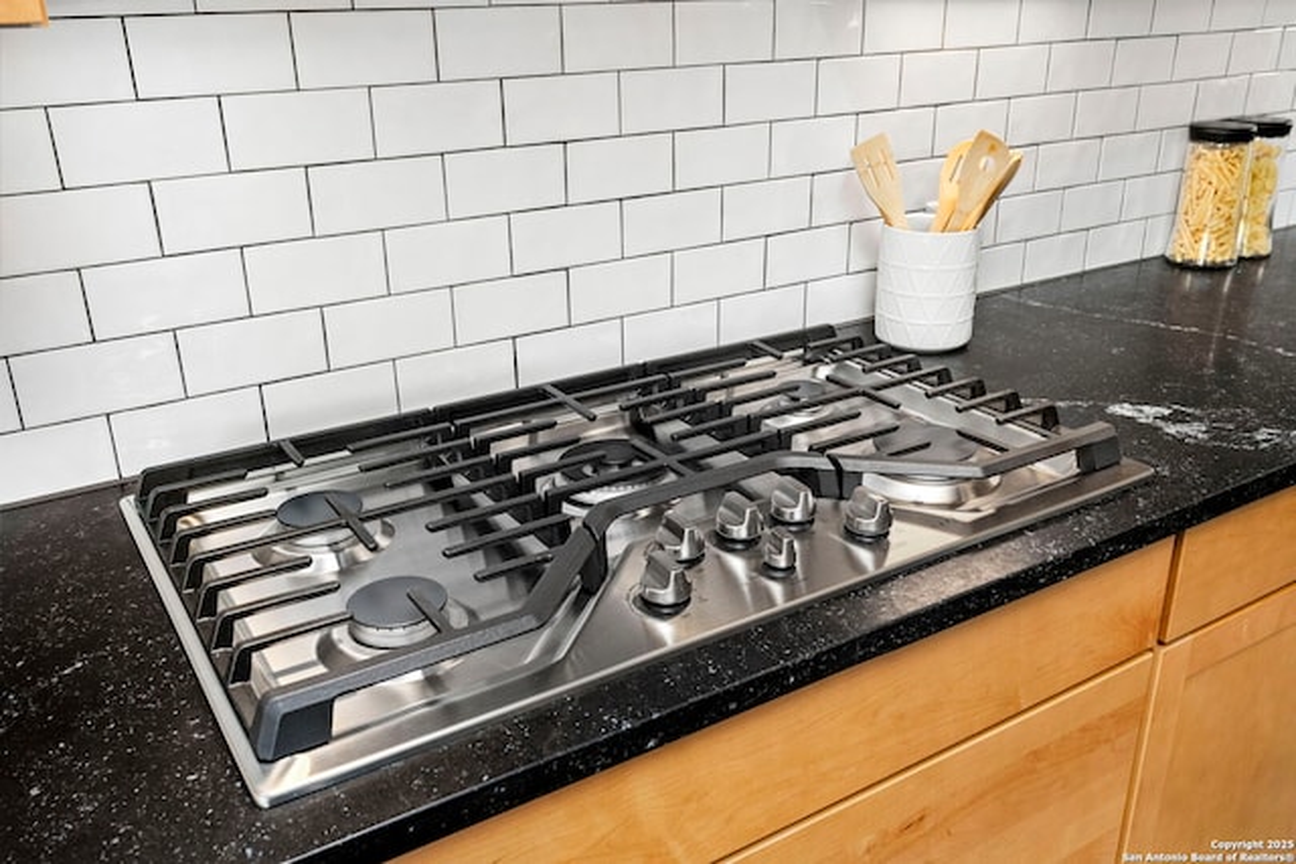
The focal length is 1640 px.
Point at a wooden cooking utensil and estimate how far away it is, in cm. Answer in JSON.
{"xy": [979, 177], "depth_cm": 207.2}
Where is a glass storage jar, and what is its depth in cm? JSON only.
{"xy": [1262, 185], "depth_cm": 255.3}
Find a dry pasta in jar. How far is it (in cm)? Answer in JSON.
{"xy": [1211, 195], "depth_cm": 250.2}
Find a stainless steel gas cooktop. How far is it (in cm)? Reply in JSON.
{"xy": [576, 531], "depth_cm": 156.8}
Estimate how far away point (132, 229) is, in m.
1.727
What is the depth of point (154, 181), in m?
1.724
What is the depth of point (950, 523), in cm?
164.9
